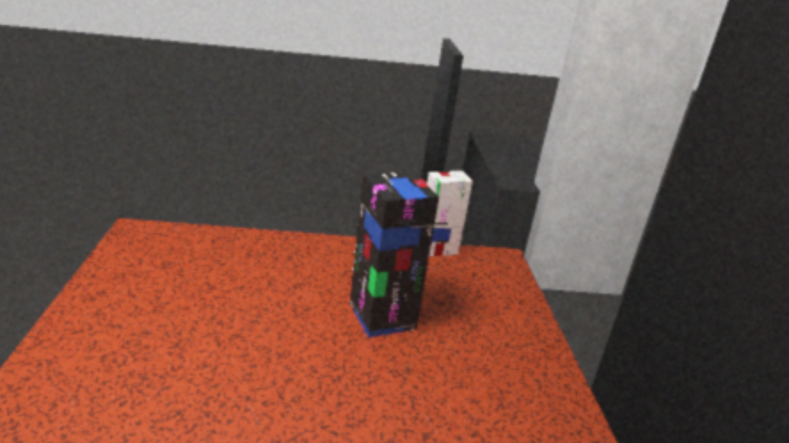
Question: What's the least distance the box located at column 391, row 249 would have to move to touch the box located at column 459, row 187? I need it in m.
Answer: 0.143

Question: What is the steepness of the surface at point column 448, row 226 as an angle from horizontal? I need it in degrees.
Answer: 90

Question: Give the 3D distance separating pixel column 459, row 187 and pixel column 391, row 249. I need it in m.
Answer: 0.271

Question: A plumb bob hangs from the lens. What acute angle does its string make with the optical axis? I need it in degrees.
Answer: 62

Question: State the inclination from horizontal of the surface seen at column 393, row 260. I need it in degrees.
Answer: 90

